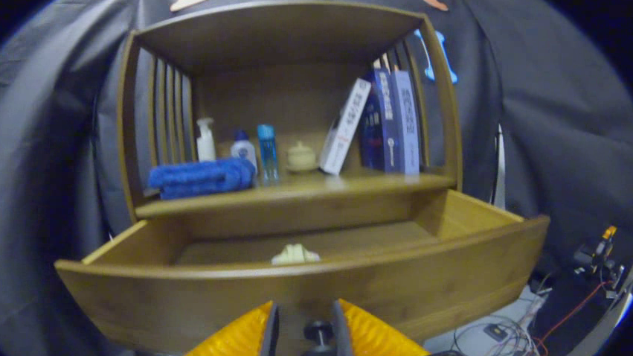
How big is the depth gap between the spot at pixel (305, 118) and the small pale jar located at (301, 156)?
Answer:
0.106 metres
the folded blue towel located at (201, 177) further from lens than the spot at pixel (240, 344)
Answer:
yes
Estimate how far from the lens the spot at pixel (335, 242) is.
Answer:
0.413 metres
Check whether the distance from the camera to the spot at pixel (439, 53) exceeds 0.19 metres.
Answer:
yes
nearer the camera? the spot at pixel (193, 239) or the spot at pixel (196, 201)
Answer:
the spot at pixel (196, 201)
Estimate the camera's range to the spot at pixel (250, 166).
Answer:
0.442 metres
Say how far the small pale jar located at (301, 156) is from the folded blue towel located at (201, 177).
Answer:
0.258 metres
